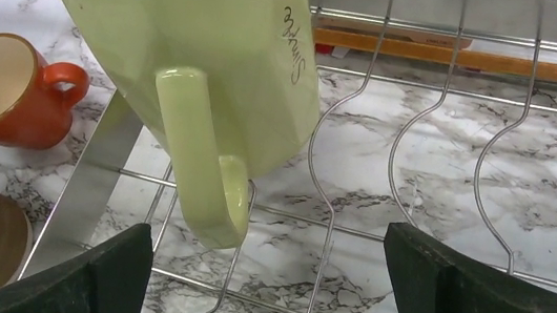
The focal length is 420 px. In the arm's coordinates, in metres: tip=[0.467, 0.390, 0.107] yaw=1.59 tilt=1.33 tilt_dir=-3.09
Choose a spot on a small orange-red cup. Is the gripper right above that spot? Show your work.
Small orange-red cup: pixel (13, 94)
Going straight down, the gripper lands at: (294, 278)
Error right in the image: about -0.146 m
Error up in the image: about 0.093 m
Image right, in the arm's axes = (cos(yaw), sin(yaw)) = (cos(1.59), sin(1.59)) = (-0.019, 1.000)
Image up, in the arm's axes = (-sin(yaw), cos(yaw)) = (-1.000, -0.019)
Move = error right * image right + error up * image up = -0.146 * (-0.019, 1.000) + 0.093 * (-1.000, -0.019) = (-0.090, -0.148) m
Target = tip + move = (0.467, 0.390) + (-0.090, -0.148) = (0.377, 0.242) m
Length of the move = sqrt((-0.090)^2 + (-0.148)^2) = 0.173 m
Lined up (within 0.02 m)? 0.173 >= 0.02, so no
